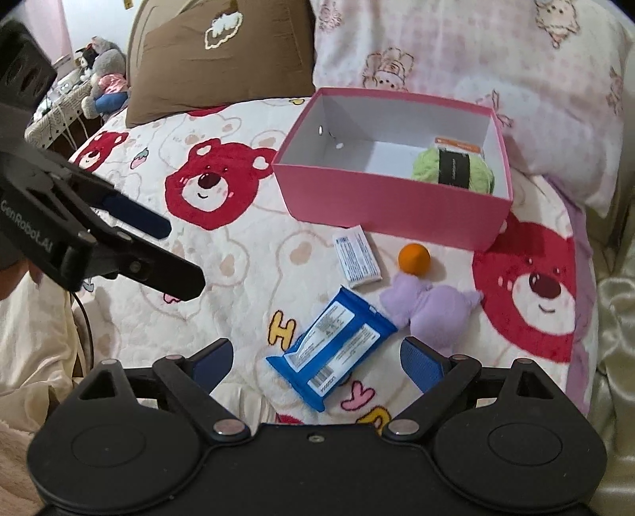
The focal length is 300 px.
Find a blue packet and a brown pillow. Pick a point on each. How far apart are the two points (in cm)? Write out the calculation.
Blue packet: at (349, 330), depth ≈ 30.8 cm
Brown pillow: at (221, 52), depth ≈ 52.7 cm
Offset in the image plane ≈ 63.5 cm
Depth offset = 52.7 - 30.8 = 21.9 cm
Straight-line distance = √(offset in the image plane² + depth offset²) = √(63.5² + 21.9²) = 67.2 cm
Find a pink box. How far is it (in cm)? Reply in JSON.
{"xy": [333, 190], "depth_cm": 33.5}
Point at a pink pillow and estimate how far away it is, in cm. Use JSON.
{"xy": [532, 90], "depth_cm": 30.7}
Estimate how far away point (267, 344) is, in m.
0.33
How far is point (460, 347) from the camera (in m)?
0.29
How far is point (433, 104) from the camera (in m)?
0.36
